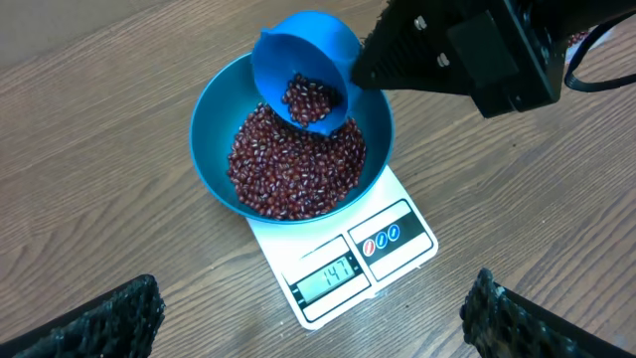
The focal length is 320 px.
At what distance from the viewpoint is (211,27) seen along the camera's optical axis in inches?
17.36

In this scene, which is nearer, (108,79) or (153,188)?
(153,188)

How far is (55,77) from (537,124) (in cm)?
60.4

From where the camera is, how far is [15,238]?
337 mm

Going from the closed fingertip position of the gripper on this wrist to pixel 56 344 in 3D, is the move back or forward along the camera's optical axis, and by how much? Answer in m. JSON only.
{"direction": "back", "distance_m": 0.036}

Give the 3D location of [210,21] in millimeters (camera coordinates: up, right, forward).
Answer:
(219, -151, 446)

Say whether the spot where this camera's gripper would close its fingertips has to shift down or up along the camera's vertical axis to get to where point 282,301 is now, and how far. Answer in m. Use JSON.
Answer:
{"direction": "down", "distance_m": 0.084}

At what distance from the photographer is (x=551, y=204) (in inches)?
13.46

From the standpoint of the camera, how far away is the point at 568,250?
1.064 feet

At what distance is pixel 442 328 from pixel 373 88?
0.234 metres

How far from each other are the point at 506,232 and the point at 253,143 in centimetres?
27.2

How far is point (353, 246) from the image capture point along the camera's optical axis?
31.0cm

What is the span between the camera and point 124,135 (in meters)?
0.381

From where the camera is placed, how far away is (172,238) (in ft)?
1.097

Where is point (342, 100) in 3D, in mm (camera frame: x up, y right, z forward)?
(61, 18, 251)

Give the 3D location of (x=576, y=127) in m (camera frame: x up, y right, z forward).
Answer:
(0.061, 0.302, 0.375)

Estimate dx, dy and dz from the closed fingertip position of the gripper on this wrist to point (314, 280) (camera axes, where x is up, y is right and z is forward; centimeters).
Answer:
(-6.1, -0.3, 20.5)

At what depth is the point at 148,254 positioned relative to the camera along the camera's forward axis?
1.079ft

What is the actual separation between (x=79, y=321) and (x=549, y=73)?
0.160 meters

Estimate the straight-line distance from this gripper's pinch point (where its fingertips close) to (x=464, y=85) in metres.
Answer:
0.120

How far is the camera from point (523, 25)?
113 mm

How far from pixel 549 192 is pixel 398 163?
6.44 inches

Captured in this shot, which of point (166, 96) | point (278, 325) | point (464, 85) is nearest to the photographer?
point (464, 85)

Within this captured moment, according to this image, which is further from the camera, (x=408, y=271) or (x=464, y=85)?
(x=408, y=271)

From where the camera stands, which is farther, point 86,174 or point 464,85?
point 86,174

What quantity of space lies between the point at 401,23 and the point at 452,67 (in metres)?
0.033

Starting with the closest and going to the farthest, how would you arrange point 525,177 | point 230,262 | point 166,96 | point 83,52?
point 230,262, point 525,177, point 166,96, point 83,52
